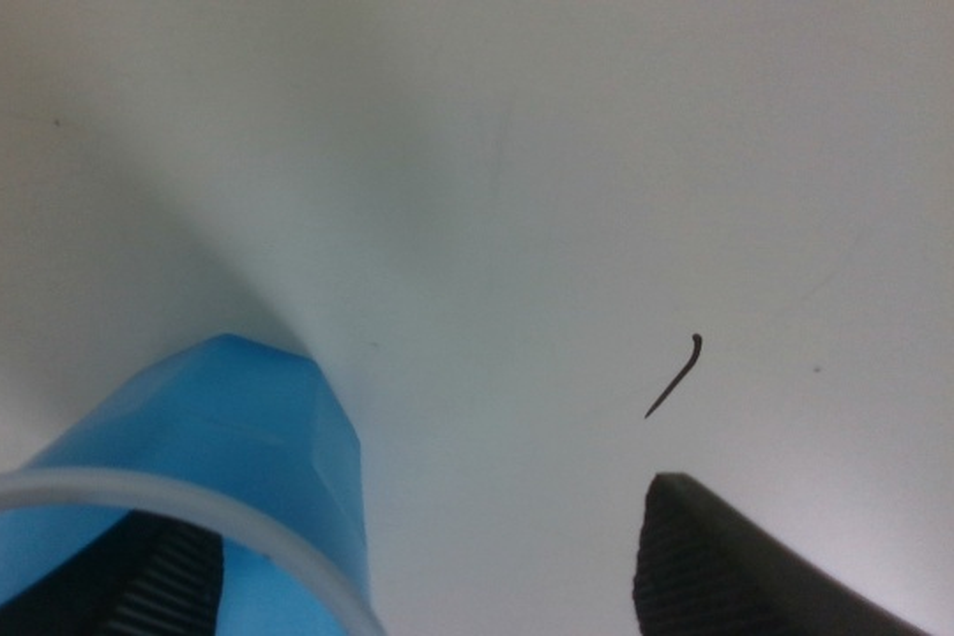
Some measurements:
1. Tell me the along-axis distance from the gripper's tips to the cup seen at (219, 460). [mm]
21 mm.
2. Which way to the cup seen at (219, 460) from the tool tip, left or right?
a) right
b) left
b
